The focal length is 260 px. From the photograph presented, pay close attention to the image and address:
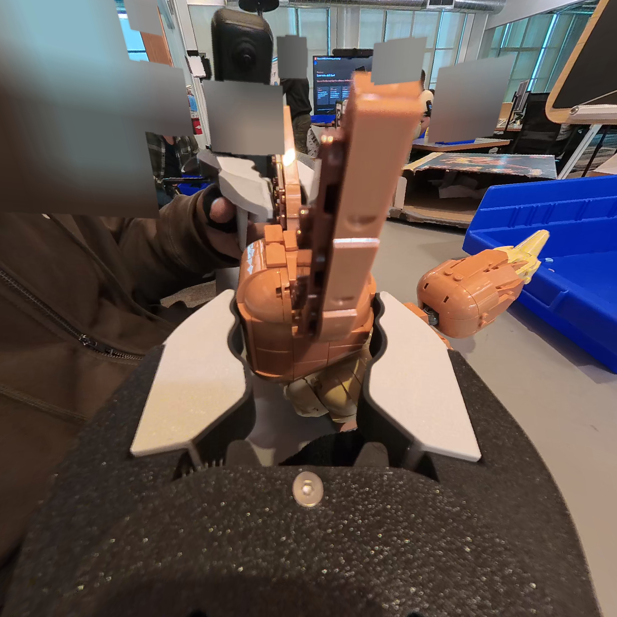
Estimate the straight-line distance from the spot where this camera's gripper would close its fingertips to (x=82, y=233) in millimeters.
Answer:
299

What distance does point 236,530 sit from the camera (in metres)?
0.044

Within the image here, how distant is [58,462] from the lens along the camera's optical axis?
189 mm

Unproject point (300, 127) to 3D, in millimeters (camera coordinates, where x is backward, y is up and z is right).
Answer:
(-2615, 1829, -80)

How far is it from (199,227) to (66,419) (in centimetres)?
20.9

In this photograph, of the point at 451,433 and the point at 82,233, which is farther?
the point at 82,233

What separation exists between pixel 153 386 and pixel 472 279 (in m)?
0.181

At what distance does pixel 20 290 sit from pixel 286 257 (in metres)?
0.245

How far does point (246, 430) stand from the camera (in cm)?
7.6

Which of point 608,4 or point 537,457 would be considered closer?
point 537,457

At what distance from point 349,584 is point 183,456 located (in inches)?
1.60

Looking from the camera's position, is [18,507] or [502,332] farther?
[502,332]

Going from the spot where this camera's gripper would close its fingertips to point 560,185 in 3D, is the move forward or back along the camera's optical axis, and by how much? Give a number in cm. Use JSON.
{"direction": "forward", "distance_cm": 16.6}

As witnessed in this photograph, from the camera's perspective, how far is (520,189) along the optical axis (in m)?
0.308

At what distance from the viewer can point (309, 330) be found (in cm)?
10.0

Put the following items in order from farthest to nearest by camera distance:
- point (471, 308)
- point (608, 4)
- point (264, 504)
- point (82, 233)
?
point (608, 4)
point (82, 233)
point (471, 308)
point (264, 504)

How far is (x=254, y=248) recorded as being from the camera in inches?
4.72

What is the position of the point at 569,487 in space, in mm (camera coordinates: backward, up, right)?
(-151, -105, 152)

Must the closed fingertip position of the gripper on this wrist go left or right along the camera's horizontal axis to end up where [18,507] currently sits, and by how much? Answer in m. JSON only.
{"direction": "left", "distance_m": 0.188}

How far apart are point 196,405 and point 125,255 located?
0.373 metres

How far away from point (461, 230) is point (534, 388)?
340 mm

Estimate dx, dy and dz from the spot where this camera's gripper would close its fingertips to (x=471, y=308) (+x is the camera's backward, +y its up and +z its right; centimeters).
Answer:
(-1.7, -0.9, 10.2)

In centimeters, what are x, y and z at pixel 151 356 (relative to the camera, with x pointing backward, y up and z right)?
(-8.4, -1.5, -5.1)

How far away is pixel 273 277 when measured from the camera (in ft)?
0.336

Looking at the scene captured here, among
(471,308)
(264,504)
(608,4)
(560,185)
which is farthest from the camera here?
(608,4)

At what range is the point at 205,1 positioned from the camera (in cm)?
470.5

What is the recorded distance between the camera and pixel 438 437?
0.207ft
